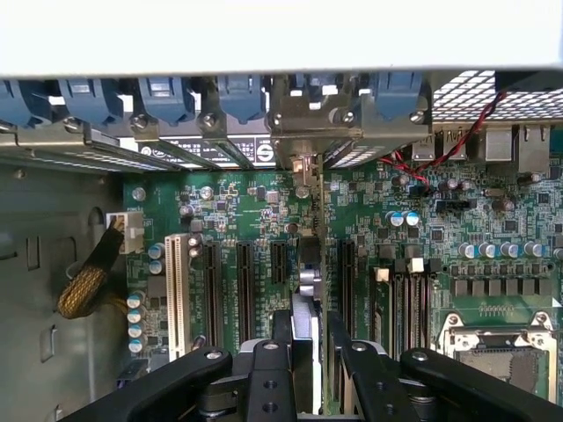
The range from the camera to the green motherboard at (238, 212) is 213 mm.
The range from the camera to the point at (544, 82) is 76 mm.
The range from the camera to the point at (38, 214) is 150 mm.
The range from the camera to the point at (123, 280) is 214 mm.
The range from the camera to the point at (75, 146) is 104 mm.
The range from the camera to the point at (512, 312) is 215 mm.
